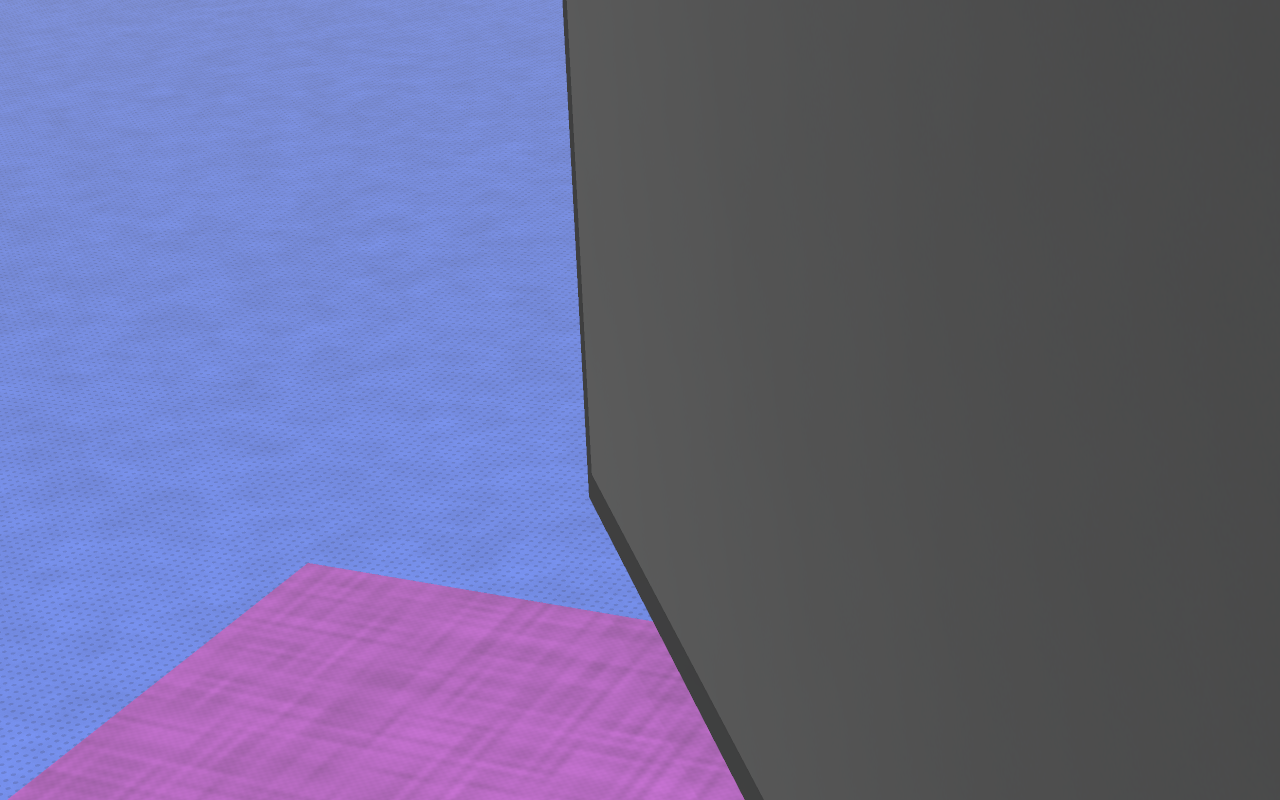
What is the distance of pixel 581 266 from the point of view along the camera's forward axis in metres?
0.652

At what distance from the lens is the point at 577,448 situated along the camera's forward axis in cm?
264.8

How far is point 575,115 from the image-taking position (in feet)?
2.077

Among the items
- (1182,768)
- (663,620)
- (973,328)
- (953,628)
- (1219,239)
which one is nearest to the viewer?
(1219,239)

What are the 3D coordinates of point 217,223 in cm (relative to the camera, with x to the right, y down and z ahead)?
(-60.7, -25.4, 346.7)

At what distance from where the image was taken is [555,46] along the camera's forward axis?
437.8 centimetres

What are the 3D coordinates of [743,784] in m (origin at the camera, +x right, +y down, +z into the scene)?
(0.023, 0.085, 0.533)

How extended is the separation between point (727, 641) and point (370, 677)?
0.244 metres

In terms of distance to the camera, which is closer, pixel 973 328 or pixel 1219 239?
pixel 1219 239

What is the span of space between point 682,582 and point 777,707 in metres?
0.084

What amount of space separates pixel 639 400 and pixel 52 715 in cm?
165.2

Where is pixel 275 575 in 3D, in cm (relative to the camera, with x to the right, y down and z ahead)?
(-36.0, 17.3, 238.2)

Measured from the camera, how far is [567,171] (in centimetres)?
363.7

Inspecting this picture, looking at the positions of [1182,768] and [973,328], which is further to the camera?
[973,328]

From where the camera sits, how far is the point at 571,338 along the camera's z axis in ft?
9.741

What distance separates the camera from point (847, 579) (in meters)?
0.426

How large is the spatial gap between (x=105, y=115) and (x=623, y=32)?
362.9 centimetres

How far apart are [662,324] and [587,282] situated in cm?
9.3

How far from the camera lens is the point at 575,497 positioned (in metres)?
2.527

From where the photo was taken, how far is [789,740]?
483mm

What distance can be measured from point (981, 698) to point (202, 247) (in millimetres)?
3088

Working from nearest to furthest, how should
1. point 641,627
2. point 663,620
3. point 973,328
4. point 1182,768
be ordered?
point 1182,768, point 973,328, point 663,620, point 641,627
